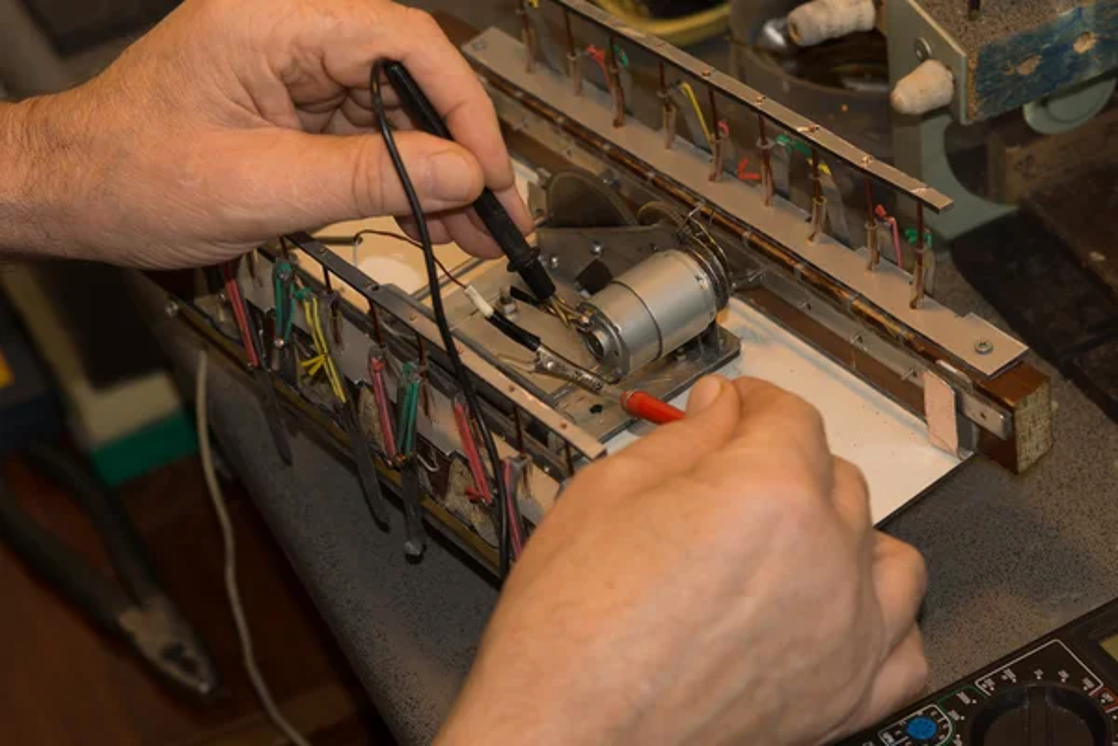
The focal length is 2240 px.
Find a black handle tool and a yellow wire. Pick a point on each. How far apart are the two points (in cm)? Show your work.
Black handle tool: at (487, 198), depth ≈ 76.2 cm
Yellow wire: at (321, 349), depth ≈ 78.3 cm
Gap across the image ≈ 7.8 cm
Depth gap = 78.3 - 76.2 = 2.1 cm
Straight-line distance = sqrt(gap across the image^2 + depth gap^2) = sqrt(7.8^2 + 2.1^2) = 8.1 cm
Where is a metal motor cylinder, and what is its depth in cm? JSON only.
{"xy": [653, 310], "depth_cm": 74.7}
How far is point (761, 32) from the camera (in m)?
0.916
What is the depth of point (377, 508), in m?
0.795
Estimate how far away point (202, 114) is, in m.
0.763
